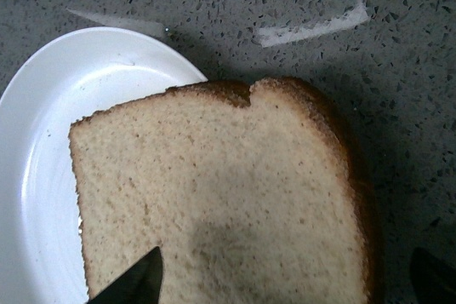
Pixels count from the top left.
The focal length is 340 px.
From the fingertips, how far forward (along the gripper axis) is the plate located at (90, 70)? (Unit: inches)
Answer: 3.5 in
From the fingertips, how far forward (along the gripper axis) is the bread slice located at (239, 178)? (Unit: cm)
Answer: 1.3 cm
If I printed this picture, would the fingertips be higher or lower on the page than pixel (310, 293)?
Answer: Higher
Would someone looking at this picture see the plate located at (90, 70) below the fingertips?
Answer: No
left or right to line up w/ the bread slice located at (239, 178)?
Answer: Left
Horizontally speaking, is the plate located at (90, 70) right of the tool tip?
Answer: No
